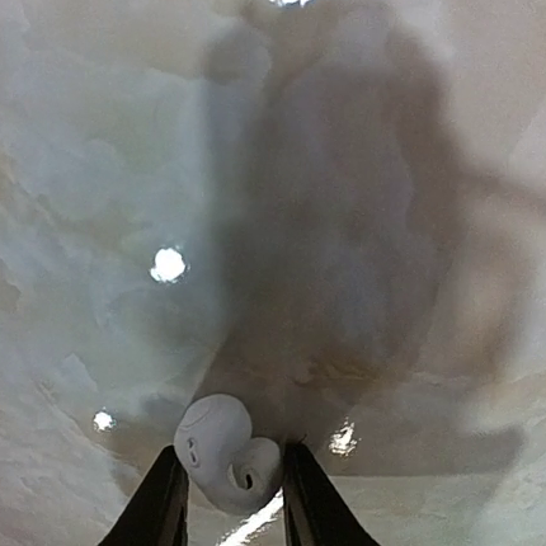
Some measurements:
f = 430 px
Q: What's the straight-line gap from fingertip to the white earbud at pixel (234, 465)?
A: 1.0 centimeters
